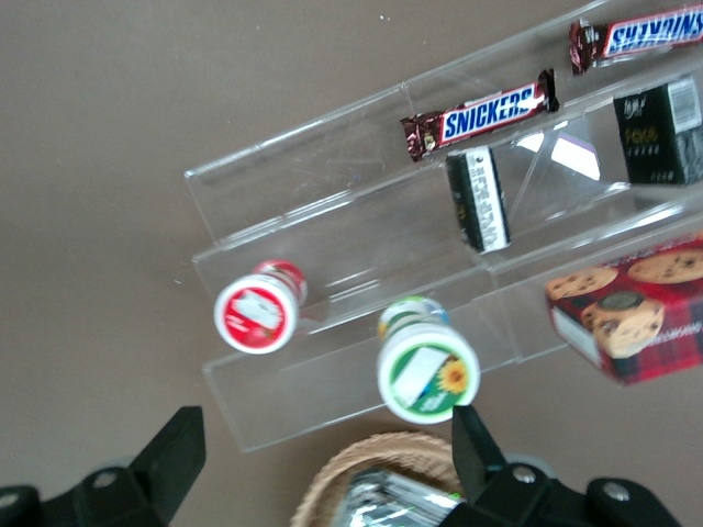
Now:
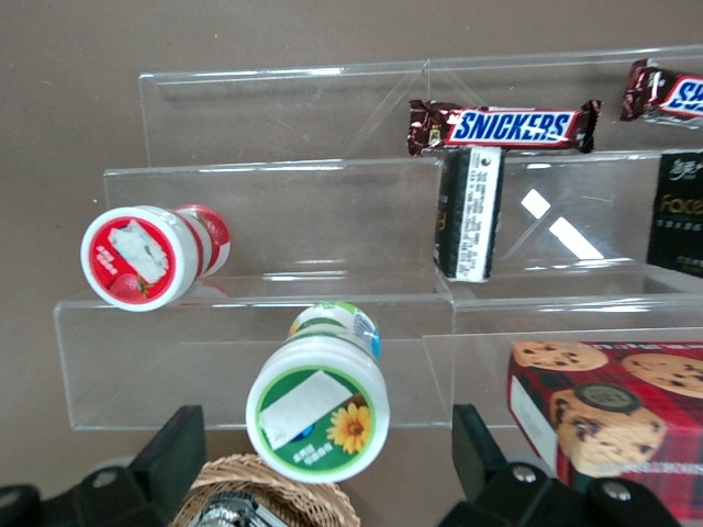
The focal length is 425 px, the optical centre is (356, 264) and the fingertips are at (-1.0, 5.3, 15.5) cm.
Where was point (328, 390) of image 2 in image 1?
[430, 358]
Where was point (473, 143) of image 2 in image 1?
[462, 136]
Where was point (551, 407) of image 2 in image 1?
[583, 321]
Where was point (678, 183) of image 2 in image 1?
[632, 120]
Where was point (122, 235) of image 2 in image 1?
[242, 302]
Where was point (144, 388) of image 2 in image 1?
[285, 406]
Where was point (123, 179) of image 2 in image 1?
[209, 260]
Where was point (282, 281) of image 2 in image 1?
[352, 296]
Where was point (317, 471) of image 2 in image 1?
[441, 412]
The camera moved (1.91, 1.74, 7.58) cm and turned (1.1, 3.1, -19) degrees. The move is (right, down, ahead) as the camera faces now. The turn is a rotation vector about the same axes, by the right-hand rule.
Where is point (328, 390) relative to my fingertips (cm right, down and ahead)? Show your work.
Match in image 1: (430, 358)
Lens distortion: small
Without the rotation = (430, 358) rotated by (-1.1, -3.1, 19) degrees = (371, 381)
Disparity in x = 371 − 328 = 43 px
Pixels from centre = 371 − 356 = 15 px
Depth = (focal length × move right − pixels from centre × move ahead) / disparity = (425 × 1.91 − 15 × 7.58) / 43 = (811.75 − 113.7) / 43 = 698.05 / 43 = 16.2 cm
Right of the camera = (x − centre x) × depth / focal length = (328 − 356) × 16.2 / 425 = -1.1 cm
Down from the camera = (y − centre y) × depth / focal length = (390 − 264) × 16.2 / 425 = 4.8 cm
Offset = (right, down, depth) − fingertips = (-1.1, 4.8, 16.2) − (-1.0, 5.3, 15.5) = (-0.1, -0.5, 0.7) cm
Is that point where the fingertips would close? maybe
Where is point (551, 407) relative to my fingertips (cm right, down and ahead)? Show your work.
Match in image 1: (583, 321)
Lens distortion: small
Without the rotation = (583, 321) rotated by (-1.1, -3.1, 19) degrees = (524, 393)
Disparity in x = 524 − 551 = -27 px
Pixels from centre = 524 − 356 = 168 px
Depth = (focal length × move right − pixels from centre × move ahead) / disparity = (425 × 1.91 − 168 × 7.58) / (-27) = (811.75 − 1273.44) / (-27) = -461.69 / (-27) = 17.1 cm
Right of the camera = (x − centre x) × depth / focal length = (551 − 356) × 17.1 / 425 = 7.8 cm
Down from the camera = (y − centre y) × depth / focal length = (407 − 264) × 17.1 / 425 = 5.8 cm
Offset = (right, down, depth) − fingertips = (7.8, 5.8, 17.1) − (-1.0, 5.3, 15.5) = (8.8, 0.5, 1.6) cm
Is that point where the fingertips would close? no
